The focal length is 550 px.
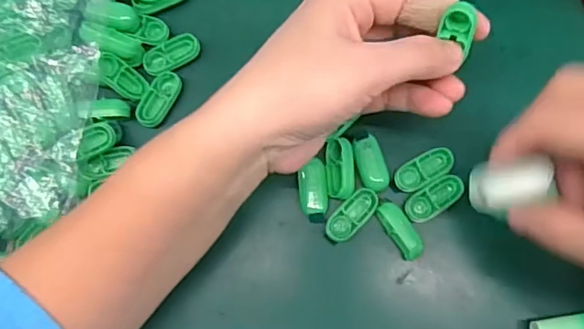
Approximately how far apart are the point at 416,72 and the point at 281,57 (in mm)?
58

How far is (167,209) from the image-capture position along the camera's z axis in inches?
8.92

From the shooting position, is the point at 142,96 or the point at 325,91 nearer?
the point at 325,91

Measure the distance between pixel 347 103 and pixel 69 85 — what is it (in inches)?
6.13

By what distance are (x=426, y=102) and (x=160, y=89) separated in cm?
15.1

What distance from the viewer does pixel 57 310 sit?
0.743ft

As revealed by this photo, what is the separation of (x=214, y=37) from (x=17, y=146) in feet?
0.41

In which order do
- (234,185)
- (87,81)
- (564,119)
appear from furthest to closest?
(87,81) → (234,185) → (564,119)

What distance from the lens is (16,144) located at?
0.936 feet

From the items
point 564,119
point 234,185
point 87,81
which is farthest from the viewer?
point 87,81

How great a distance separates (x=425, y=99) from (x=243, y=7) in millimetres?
137

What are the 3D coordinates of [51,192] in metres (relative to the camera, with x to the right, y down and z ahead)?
(-0.124, 0.014, 0.284)

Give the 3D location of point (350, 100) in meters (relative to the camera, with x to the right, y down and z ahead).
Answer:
(0.024, -0.026, 0.228)

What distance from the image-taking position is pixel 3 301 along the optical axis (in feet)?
0.73

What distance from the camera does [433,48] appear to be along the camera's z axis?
0.24m

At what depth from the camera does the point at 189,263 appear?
0.860ft

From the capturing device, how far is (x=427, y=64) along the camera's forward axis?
236 mm

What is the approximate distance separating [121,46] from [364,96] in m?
0.15

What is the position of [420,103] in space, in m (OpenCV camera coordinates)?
(0.061, -0.029, 0.263)

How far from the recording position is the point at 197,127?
0.23 metres

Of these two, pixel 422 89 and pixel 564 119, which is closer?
pixel 564 119

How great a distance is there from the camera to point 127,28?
31.5 centimetres

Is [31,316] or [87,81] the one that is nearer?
[31,316]
